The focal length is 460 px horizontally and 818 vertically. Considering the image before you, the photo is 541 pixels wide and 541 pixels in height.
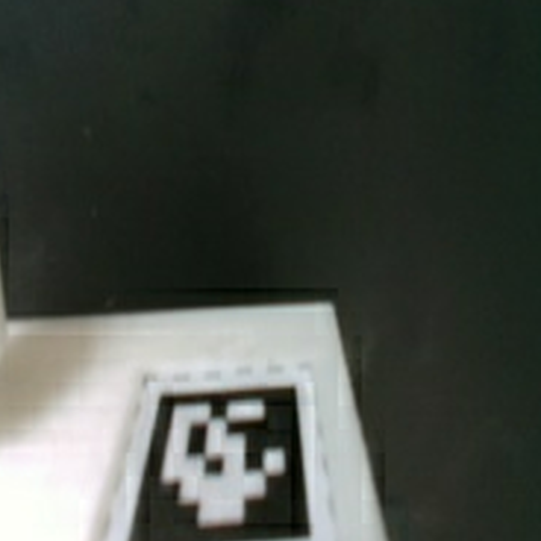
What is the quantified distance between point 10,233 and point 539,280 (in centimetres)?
15.1

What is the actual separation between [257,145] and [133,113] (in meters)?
0.033

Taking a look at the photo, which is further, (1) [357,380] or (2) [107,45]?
(1) [357,380]

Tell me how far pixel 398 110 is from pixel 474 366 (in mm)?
52

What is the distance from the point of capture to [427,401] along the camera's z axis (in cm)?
14.3

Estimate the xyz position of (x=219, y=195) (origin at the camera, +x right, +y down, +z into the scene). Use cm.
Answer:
(-1.4, -1.2, 12.9)

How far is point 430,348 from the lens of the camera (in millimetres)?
140

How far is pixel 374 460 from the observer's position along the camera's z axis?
0.481ft

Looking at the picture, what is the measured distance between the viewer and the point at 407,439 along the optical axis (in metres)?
0.146

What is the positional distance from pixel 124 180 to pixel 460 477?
0.115 meters

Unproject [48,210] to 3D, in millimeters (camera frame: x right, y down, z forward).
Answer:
(-61, -9, 128)

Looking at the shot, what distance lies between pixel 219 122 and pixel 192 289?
0.093 feet

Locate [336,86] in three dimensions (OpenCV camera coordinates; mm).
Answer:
(18, -27, 124)

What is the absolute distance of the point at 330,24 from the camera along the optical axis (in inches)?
4.74

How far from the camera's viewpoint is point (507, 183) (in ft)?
0.427

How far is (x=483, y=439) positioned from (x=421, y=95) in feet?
0.217

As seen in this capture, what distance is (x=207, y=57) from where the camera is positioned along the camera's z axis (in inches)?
4.77

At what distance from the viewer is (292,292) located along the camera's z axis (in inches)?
5.31

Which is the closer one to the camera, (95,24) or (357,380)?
(95,24)

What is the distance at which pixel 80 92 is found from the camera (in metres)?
0.122
